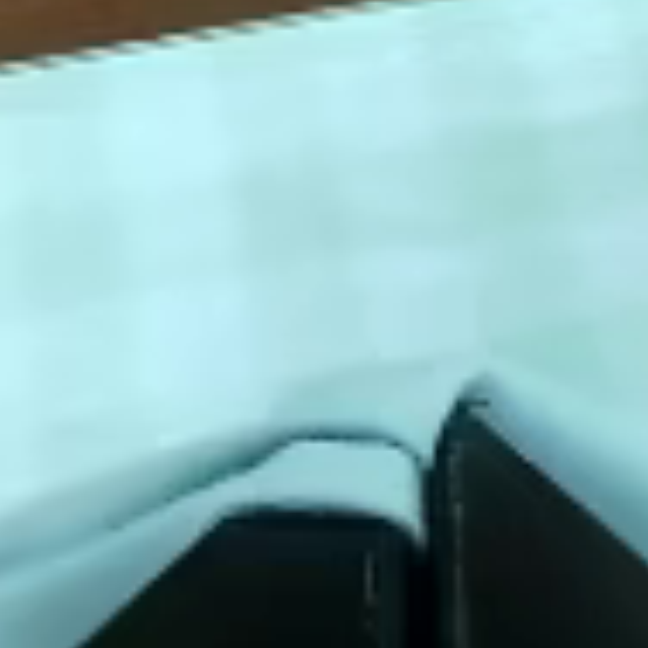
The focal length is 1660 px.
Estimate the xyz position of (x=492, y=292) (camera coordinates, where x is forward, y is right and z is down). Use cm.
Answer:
(56.7, 5.8, -1.1)

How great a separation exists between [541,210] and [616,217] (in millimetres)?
27

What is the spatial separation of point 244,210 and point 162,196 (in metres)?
0.030

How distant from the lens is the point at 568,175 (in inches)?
22.86

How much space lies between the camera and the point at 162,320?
56.8 centimetres

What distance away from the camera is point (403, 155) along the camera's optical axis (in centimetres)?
58.6

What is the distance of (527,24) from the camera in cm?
60.2

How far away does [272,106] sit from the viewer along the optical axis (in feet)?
1.951

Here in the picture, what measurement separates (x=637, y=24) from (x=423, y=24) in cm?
7.9

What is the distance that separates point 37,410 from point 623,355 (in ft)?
0.644

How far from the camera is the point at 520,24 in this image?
60.2 centimetres

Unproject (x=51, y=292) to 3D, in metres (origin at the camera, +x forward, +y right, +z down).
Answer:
(0.574, -0.093, -0.011)

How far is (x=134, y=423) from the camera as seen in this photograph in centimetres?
55.6

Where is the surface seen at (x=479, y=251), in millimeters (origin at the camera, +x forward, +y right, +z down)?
(572, 54, -25)

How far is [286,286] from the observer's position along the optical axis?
0.571 meters

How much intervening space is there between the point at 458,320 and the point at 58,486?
14.2 centimetres

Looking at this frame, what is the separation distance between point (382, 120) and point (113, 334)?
0.121 m

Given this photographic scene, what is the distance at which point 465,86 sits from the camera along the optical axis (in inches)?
23.39
